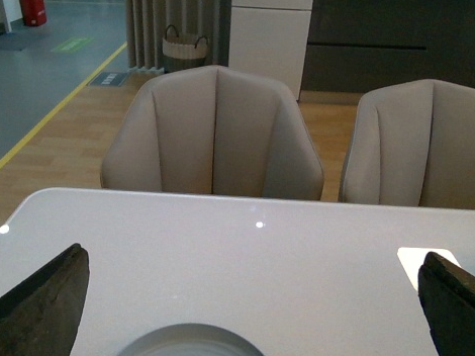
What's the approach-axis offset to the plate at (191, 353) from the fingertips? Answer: 21.9 centimetres.
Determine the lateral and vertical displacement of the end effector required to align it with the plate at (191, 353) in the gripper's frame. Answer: Left 3.5 centimetres and down 33.5 centimetres.
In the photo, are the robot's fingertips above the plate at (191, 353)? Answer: Yes.
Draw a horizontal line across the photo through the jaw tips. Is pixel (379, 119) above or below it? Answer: Above.
